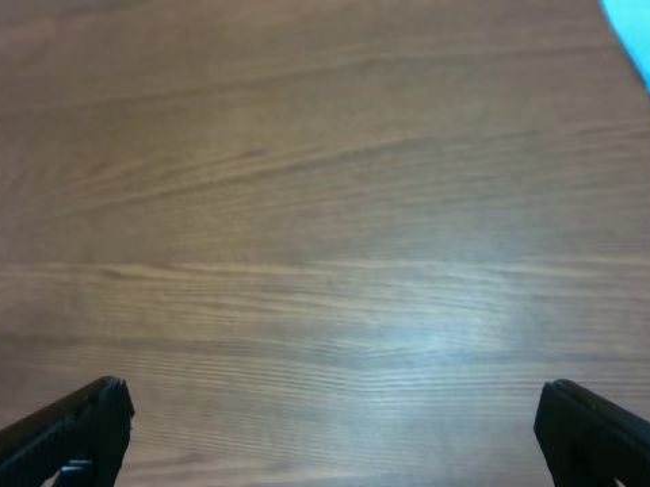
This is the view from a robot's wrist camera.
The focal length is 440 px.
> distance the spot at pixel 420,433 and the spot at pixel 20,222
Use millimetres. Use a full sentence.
Taking depth into account, the spot at pixel 420,433 and the spot at pixel 20,222 are 479 mm apart.
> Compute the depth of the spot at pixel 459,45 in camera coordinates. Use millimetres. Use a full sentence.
The spot at pixel 459,45 has a depth from the camera of 433 mm.
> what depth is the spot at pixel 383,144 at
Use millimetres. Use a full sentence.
As far as I can tell, the spot at pixel 383,144 is 415 mm from the camera.
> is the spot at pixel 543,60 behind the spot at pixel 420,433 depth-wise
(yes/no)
yes
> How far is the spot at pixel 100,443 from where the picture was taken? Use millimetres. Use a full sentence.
From the viewpoint of this photo, the spot at pixel 100,443 is 85 mm away.
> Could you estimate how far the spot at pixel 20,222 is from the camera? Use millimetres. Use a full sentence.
The spot at pixel 20,222 lies at roughly 499 mm from the camera.
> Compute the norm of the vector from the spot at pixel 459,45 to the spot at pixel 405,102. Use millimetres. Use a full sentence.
distance from the spot at pixel 459,45 to the spot at pixel 405,102 is roughly 82 mm
